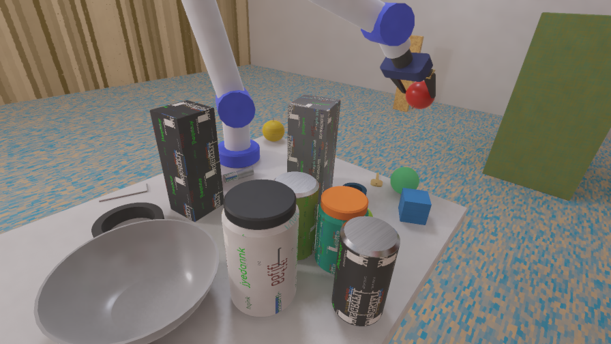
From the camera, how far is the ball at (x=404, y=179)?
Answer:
59.9 cm
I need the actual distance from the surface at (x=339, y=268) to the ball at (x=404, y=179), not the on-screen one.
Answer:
31.1 cm
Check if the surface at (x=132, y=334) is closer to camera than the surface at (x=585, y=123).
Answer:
yes
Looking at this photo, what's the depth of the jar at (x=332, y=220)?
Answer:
39.4 cm
